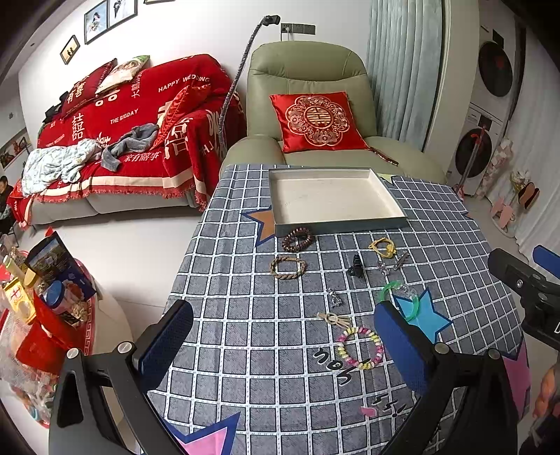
Prompt: Between pixel x=458, y=306 and pixel x=303, y=199, how far is it (centimeters)?
Response: The real-world distance between pixel x=303, y=199 and pixel x=458, y=306 is approximately 41.3 centimetres.

Prompt: Straight-line distance, pixel x=406, y=338 to pixel x=217, y=100 (centimeters)?
Response: The real-world distance between pixel x=406, y=338 and pixel x=217, y=100 is approximately 149.5 centimetres.

Prompt: Tell me how far into the scene pixel x=309, y=205 sits, measured from the camera. I need it in centimeters.
Response: Looking through the camera, pixel x=309, y=205 is about 47.7 centimetres away.

Prompt: Compute the depth of pixel x=406, y=338 in camera coordinates. I need it in centimeters.
Response: The depth at pixel x=406, y=338 is 7.4 centimetres.

